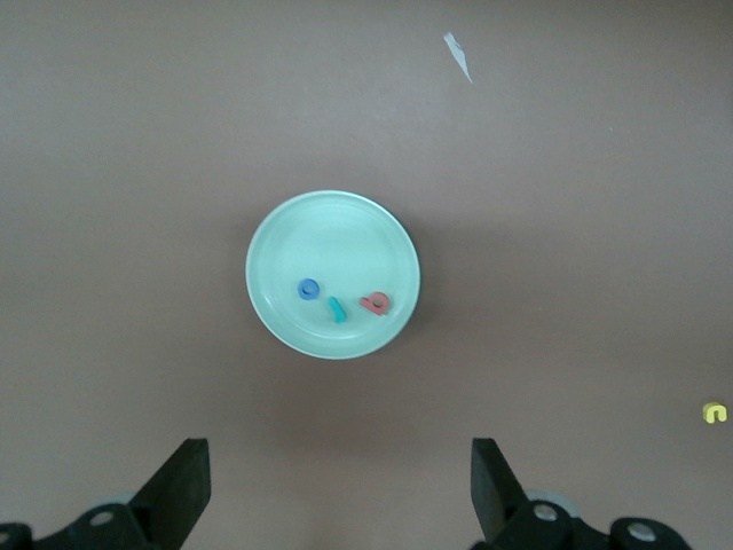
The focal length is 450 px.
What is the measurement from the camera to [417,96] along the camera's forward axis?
0.474 meters

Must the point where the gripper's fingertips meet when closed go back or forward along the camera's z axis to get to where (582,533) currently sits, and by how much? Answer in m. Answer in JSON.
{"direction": "back", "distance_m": 0.064}

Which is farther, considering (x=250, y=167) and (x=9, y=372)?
(x=9, y=372)

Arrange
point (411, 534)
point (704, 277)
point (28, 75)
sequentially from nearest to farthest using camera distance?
point (28, 75)
point (704, 277)
point (411, 534)

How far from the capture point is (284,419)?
0.581 meters

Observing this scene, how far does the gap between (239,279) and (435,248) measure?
0.774 ft

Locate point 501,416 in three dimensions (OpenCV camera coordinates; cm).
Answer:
(16.9, 17.6, 57.1)

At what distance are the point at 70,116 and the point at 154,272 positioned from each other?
192 mm

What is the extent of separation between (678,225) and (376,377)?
395mm

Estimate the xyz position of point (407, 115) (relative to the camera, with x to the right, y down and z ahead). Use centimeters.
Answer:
(4.0, -17.8, 47.9)

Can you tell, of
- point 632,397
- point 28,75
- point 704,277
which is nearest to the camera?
point 28,75

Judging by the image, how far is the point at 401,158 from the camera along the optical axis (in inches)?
19.34

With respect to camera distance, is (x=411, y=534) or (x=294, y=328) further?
(x=411, y=534)

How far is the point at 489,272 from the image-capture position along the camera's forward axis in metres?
0.522

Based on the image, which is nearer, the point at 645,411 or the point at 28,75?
the point at 28,75

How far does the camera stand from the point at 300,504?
616 mm

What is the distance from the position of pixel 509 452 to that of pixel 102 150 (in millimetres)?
620

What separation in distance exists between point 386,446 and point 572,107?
464 millimetres

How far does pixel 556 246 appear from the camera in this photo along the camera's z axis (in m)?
0.512

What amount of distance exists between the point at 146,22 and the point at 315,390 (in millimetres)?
456

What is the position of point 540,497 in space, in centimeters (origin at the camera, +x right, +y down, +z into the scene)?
(22.5, 28.9, 58.4)

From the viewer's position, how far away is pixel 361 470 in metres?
0.598

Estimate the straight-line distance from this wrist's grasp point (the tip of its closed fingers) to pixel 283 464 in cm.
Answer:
48.6

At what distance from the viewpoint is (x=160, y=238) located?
523mm

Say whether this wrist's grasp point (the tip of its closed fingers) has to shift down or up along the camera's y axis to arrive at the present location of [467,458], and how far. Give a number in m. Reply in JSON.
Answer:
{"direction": "down", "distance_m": 0.176}

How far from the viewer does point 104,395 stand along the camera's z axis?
580mm

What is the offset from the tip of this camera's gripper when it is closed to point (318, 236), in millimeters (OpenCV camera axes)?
(-49, -112, 349)
